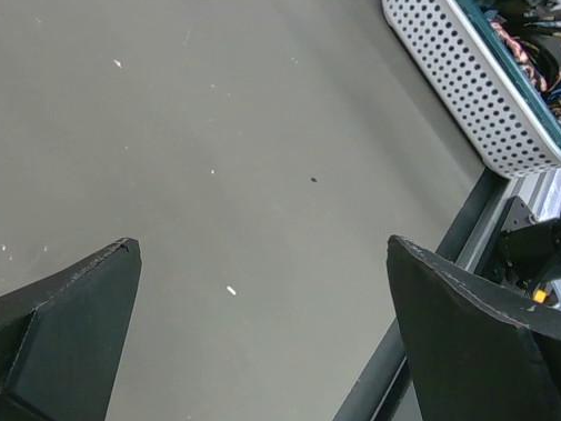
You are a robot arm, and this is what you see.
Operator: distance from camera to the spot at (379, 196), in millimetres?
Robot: 432 millimetres or so.
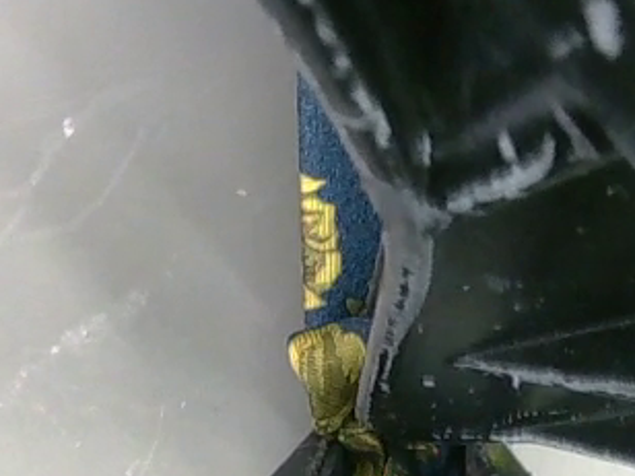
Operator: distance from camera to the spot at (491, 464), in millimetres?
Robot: 112 millimetres or so.
